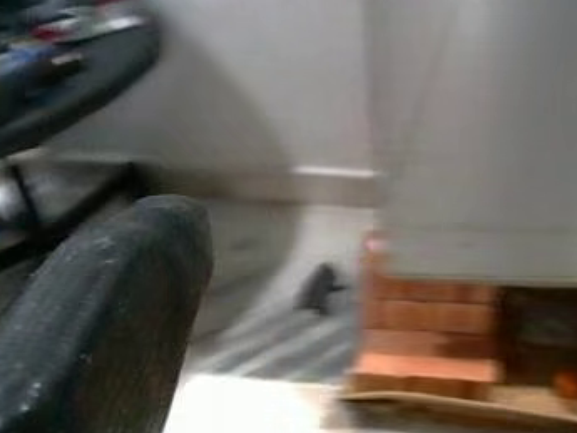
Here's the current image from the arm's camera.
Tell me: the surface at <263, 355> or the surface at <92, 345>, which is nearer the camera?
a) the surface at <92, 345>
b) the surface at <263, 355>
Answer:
a
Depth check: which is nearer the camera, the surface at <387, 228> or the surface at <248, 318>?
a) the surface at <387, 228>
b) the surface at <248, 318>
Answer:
a
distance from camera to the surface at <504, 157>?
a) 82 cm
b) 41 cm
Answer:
a
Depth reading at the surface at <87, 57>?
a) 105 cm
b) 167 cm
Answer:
a
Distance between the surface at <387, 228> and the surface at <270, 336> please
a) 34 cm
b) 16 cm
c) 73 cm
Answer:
a
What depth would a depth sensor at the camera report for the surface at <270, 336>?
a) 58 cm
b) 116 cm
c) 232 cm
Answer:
b
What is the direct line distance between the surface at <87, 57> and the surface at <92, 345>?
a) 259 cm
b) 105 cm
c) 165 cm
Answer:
b
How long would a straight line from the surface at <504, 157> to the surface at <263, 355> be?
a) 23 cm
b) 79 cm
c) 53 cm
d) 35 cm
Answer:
c
